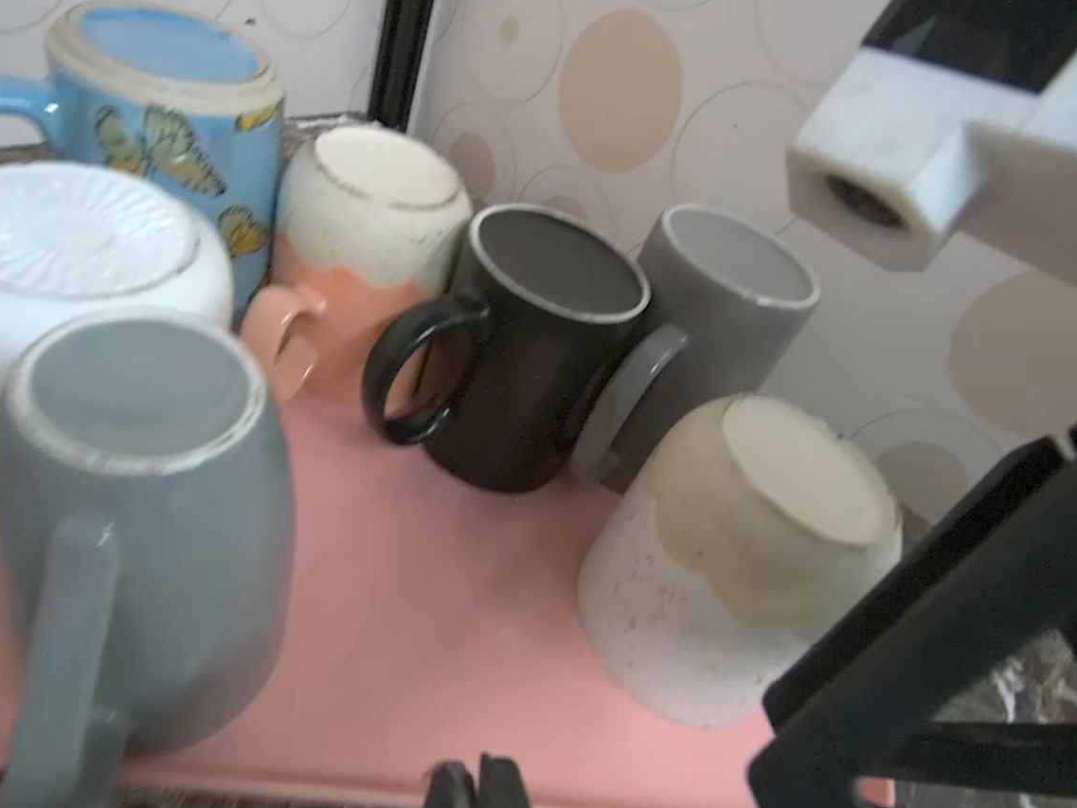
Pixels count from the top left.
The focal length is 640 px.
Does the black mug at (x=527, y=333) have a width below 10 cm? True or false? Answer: true
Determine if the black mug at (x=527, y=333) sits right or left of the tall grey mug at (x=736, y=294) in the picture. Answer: left
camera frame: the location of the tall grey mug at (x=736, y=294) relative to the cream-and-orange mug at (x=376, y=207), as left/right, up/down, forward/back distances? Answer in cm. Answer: 14 cm right, 3 cm down, 0 cm back
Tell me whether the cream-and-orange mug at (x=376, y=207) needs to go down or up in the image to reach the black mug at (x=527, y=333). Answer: down
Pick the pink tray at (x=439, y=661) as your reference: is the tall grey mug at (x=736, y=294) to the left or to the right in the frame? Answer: right
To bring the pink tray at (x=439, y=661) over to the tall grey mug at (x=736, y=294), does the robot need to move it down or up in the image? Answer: up
